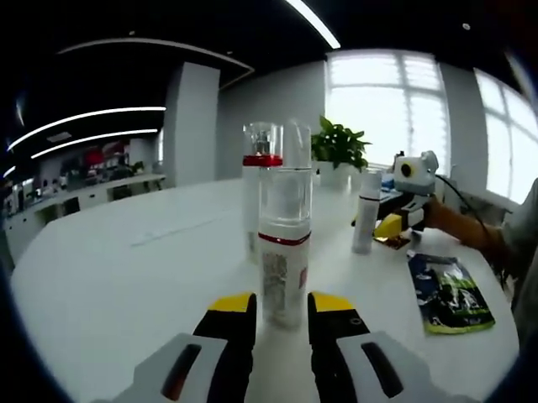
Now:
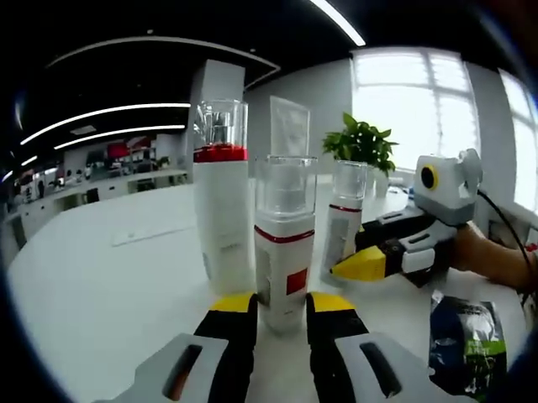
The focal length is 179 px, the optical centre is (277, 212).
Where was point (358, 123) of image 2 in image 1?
[334, 126]
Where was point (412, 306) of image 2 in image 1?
[393, 261]
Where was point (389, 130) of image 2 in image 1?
[362, 131]
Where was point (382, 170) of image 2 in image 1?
[356, 167]
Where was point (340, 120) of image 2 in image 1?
[316, 122]
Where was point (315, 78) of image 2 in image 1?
[289, 80]
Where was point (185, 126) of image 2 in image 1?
[158, 130]
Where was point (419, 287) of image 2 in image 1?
[396, 249]
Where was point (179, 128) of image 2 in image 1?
[153, 132]
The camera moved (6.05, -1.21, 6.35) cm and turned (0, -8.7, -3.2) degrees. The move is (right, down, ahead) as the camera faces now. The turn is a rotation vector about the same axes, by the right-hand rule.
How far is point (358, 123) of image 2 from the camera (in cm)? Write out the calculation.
Match in image 1: (334, 126)
Lens distortion: too large to triangulate
Estimated depth ≈ 73.3 cm
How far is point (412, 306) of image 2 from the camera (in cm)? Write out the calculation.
Match in image 1: (393, 261)
Lens distortion: too large to triangulate
Estimated depth ≈ 11.9 cm
